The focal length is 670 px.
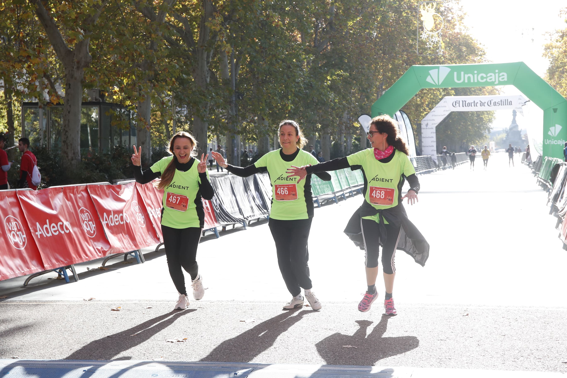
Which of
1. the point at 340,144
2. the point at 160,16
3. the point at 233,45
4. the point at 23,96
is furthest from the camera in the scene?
the point at 340,144

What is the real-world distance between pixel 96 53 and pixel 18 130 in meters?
20.7

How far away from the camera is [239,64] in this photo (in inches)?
1190

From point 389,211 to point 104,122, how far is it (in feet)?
70.5

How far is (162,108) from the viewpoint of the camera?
62.5 feet

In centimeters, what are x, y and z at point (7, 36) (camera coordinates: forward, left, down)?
(1927, 789, -435)

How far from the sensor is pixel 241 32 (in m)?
24.5

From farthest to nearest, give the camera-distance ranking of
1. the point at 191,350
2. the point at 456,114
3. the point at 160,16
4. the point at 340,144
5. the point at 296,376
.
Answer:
the point at 456,114 > the point at 340,144 > the point at 160,16 > the point at 191,350 > the point at 296,376

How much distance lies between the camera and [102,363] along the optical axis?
4.53 meters

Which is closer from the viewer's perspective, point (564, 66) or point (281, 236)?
point (281, 236)

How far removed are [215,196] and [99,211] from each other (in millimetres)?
4046

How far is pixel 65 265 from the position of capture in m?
8.04

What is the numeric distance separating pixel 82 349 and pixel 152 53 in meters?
14.5

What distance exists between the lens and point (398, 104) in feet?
94.4

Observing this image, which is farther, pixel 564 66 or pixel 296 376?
pixel 564 66

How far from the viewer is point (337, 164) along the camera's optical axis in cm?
598

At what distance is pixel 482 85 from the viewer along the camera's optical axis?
1086 inches

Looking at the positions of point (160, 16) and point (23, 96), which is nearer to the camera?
point (23, 96)

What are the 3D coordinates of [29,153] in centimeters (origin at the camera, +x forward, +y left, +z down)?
(1394, 525, -74)

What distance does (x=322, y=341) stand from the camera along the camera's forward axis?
16.7 ft

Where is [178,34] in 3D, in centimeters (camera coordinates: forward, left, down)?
(2234, 347, -513)

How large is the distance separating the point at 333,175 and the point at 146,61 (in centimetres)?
684

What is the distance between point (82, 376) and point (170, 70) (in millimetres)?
15817
